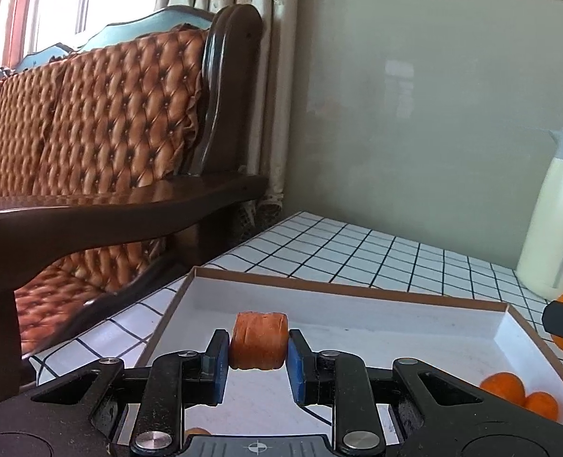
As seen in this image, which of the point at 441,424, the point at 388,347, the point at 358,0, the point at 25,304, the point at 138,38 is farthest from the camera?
the point at 138,38

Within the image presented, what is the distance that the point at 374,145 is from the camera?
656 mm

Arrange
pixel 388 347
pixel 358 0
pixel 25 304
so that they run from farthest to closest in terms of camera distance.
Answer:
pixel 358 0 → pixel 25 304 → pixel 388 347

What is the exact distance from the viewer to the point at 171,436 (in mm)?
58

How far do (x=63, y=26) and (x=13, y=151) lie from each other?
0.700 m

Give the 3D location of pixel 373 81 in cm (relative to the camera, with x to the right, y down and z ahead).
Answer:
(18.0, -28.5, 62.5)

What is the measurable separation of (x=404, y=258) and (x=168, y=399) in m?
0.520

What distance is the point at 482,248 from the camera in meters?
0.599

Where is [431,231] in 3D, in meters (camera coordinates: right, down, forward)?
(0.288, 0.002, 0.640)

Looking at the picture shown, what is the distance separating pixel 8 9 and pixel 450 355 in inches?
80.17

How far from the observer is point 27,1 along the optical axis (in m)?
1.166

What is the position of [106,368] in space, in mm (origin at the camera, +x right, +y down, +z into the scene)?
(-47, 37, 82)

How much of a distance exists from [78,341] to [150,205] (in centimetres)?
19.5

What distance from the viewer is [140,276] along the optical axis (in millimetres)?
534

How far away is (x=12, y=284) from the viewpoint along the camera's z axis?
242 millimetres

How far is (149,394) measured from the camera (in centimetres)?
7.2

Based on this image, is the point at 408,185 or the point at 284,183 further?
the point at 284,183

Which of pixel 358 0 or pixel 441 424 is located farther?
pixel 358 0

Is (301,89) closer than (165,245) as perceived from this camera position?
No

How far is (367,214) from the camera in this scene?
27.13 inches

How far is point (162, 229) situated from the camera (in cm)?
43.3

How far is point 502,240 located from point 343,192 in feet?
1.090

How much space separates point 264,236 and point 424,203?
0.316 metres
